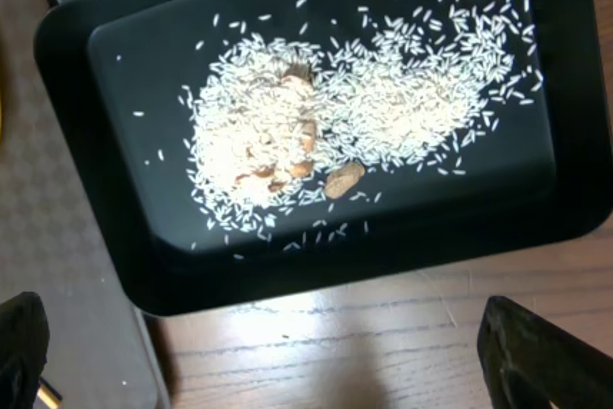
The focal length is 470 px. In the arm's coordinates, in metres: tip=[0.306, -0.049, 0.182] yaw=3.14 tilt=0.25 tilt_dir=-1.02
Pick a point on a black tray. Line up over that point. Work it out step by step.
Black tray: pixel (576, 216)
Going straight down, the gripper lands at: (300, 156)
Offset right in the picture ≈ 0.146 m
Offset up in the picture ≈ -0.023 m
Picture right, in the arm's axes = (cos(yaw), sin(yaw)) = (cos(3.14), sin(3.14)) = (-1.000, 0.002)
Picture up, in the arm's axes = (-sin(yaw), cos(yaw)) = (-0.002, -1.000)
Move = offset right × picture right + offset up × picture up = 0.146 × (-1.000, 0.002) + (-0.023) × (-0.002, -1.000) = (-0.146, 0.023) m
New position = tip + move = (0.306, -0.049) + (-0.146, 0.023) = (0.160, -0.026) m
Length of the move = √((-0.146)² + 0.023²) = 0.148 m
Lined up to begin with (within 0.02 m)? 0.148 ≥ 0.02, so no
